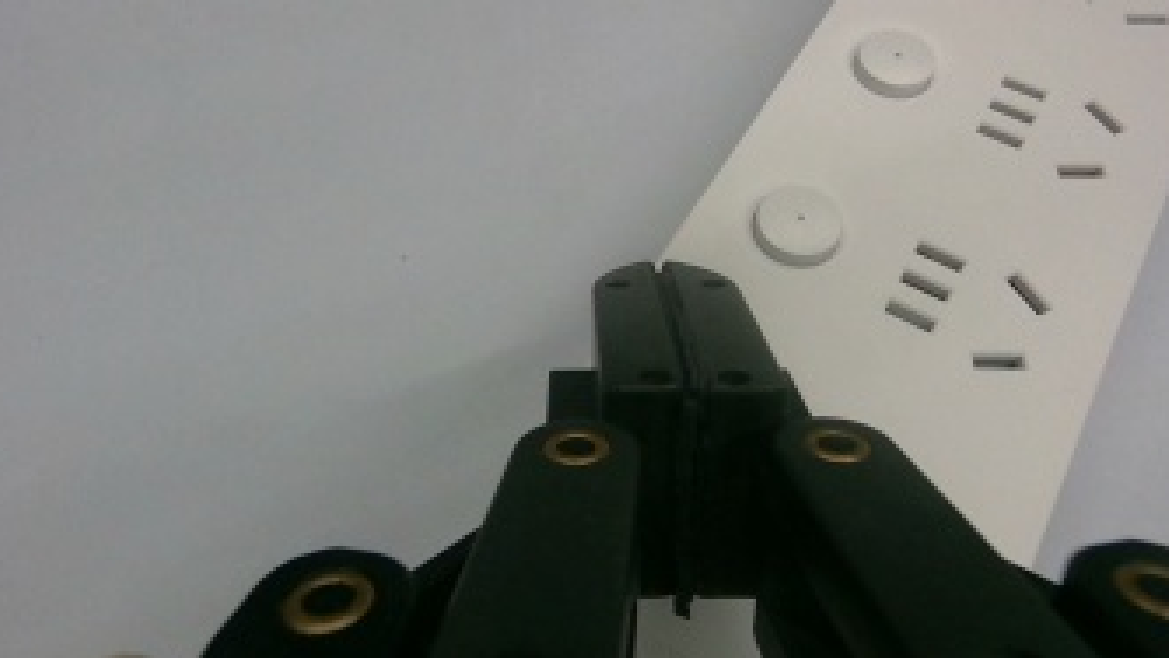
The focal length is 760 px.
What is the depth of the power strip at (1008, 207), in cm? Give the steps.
Actual size: about 6.9 cm
Edge pixels: (758, 116), (1146, 258)
Apparent size = sqrt((1146 - 758)^2 + (258 - 116)^2) = 413 px
Depth = focal length * actual size / apparent size = 760 * 6.9 / 413 = 12.7 cm
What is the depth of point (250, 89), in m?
0.190
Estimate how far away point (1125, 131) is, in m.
0.138
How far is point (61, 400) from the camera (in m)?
0.150
